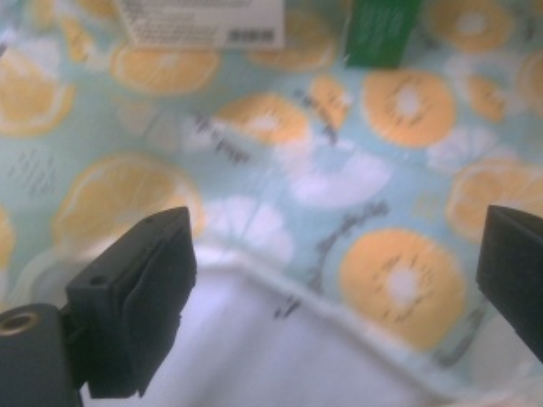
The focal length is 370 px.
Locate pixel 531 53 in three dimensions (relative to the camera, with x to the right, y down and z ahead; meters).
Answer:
(0.136, -0.079, 0.181)

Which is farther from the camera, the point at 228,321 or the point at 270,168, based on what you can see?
the point at 270,168

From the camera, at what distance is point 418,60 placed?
0.180 meters

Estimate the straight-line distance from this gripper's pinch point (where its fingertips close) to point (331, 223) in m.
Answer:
0.033

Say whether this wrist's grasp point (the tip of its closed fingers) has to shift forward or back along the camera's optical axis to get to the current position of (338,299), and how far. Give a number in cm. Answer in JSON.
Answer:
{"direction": "forward", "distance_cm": 2.1}

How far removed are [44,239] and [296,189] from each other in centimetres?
9.8

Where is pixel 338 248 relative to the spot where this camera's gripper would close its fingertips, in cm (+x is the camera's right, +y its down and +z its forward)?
(0.7, 1.0, 2.8)

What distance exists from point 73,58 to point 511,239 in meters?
0.195

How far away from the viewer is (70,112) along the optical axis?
0.164 metres

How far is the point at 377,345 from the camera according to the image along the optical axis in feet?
0.416

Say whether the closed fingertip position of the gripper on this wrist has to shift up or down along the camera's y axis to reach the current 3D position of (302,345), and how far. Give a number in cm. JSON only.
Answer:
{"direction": "down", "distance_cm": 4.2}

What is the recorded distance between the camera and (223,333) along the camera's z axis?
0.133 meters

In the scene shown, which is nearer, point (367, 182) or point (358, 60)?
point (367, 182)

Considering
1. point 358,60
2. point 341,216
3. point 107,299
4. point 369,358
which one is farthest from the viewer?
point 358,60

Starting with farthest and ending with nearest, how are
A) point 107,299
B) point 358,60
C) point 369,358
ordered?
1. point 358,60
2. point 369,358
3. point 107,299

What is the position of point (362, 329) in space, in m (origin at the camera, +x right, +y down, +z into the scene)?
(0.032, 0.045, 0.129)

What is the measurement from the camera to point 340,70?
178 mm

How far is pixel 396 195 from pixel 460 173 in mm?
32

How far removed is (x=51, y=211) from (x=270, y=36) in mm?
126

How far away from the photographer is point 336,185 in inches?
5.98

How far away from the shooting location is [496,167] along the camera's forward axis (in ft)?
0.505

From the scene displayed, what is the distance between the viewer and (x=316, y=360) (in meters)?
0.127

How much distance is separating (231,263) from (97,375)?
0.247 ft

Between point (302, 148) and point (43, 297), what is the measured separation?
0.374 feet

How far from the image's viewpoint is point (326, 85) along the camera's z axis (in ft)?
0.571

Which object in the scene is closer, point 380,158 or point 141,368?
point 141,368

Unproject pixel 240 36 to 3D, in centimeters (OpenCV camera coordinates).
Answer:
(-1.5, -8.3, 18.4)
